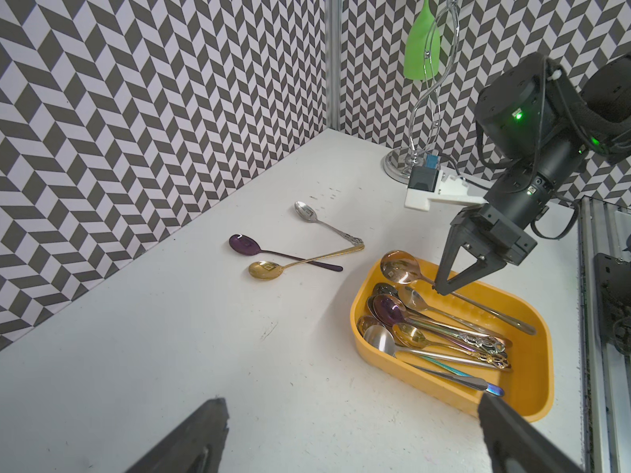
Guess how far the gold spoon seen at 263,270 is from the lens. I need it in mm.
Approximately 452 mm.

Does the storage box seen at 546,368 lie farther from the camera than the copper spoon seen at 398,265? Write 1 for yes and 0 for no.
0

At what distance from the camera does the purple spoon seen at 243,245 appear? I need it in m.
0.496 m or so.

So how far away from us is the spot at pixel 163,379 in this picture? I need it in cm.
Depth: 35.7 cm.

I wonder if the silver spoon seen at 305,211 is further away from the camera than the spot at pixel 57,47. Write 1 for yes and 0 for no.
1

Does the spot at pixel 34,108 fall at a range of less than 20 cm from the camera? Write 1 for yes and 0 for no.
0

